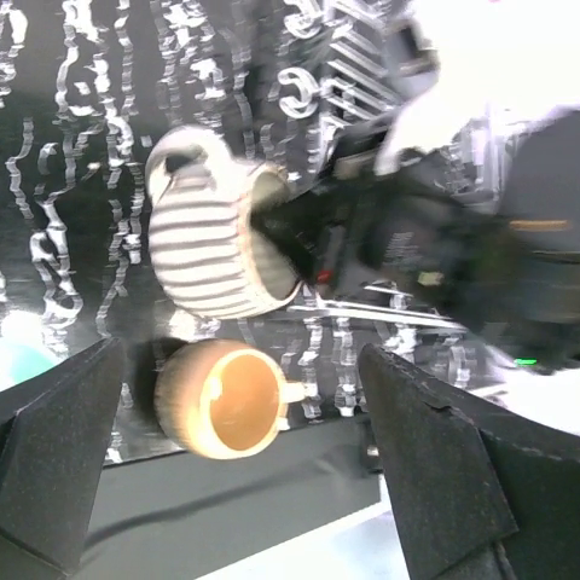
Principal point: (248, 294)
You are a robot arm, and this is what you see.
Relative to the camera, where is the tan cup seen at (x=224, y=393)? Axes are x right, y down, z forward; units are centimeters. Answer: -2.2, 9.0, 43.0
